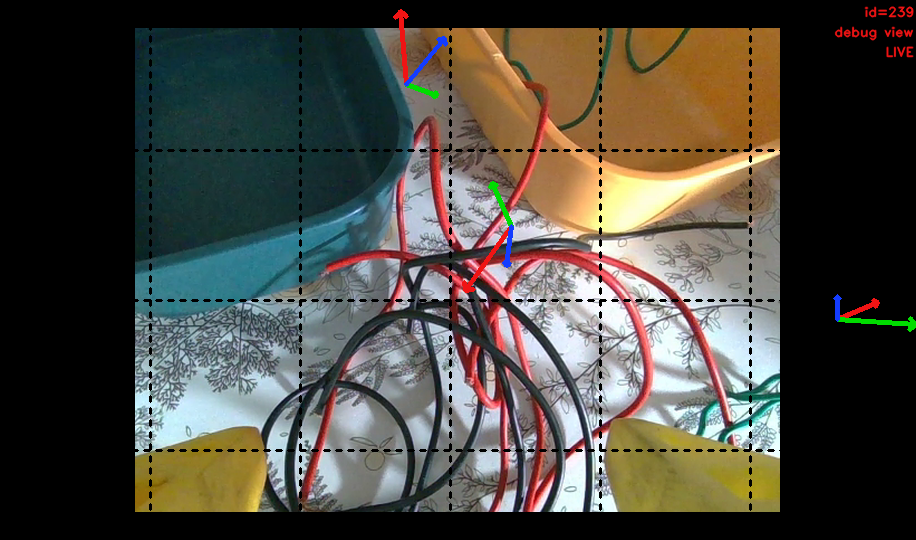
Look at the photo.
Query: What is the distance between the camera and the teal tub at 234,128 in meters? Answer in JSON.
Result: {"result_m": 0.254}
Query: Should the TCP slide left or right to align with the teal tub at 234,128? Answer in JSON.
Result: {"result": "left"}
